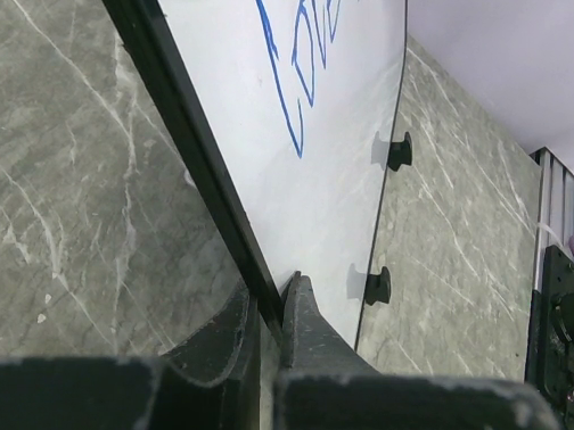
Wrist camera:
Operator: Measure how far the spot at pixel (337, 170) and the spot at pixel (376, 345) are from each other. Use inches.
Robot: ~6.7 in
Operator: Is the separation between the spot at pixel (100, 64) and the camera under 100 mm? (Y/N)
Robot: N
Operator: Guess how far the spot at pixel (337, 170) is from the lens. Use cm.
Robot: ~21.8 cm
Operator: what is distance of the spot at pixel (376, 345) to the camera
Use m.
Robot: ~0.331 m
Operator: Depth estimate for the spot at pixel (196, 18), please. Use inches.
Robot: ~3.5 in
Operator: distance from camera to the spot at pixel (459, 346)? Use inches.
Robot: ~14.9 in
